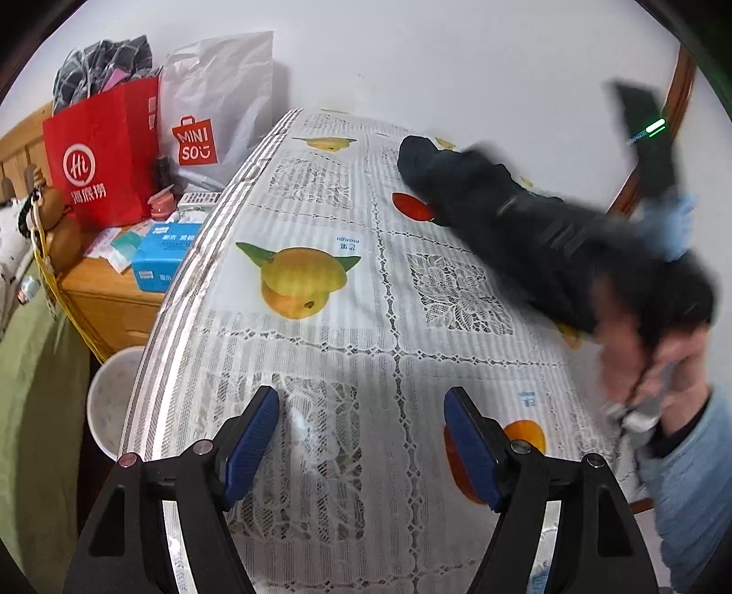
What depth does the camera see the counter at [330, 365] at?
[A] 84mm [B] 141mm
[B] 141mm
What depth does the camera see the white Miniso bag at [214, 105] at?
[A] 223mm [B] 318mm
[B] 318mm
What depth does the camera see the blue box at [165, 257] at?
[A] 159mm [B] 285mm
[B] 285mm
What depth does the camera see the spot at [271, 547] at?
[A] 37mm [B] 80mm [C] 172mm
[B] 80mm
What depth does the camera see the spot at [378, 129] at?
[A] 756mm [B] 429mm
[B] 429mm
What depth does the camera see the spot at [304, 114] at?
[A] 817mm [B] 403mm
[B] 403mm
